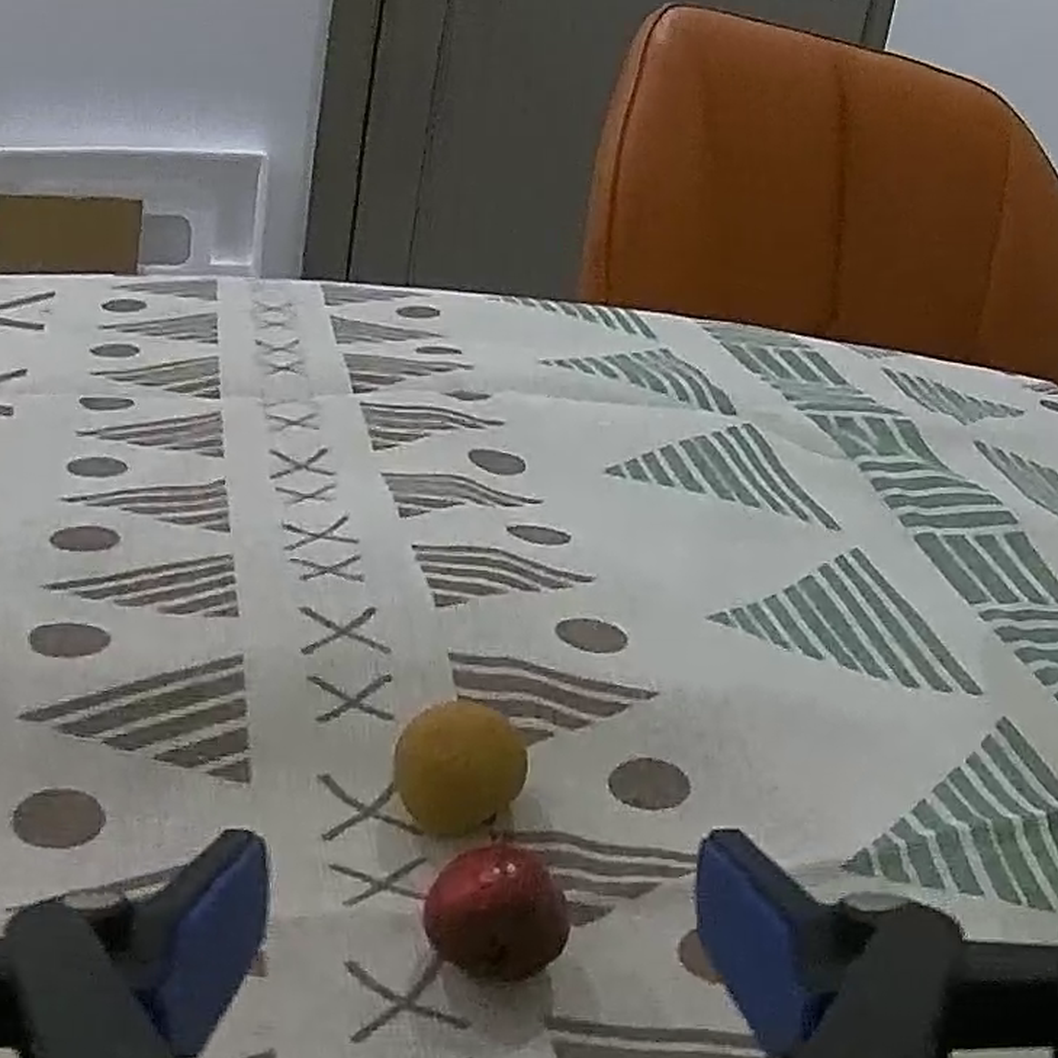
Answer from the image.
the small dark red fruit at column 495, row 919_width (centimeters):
2.4
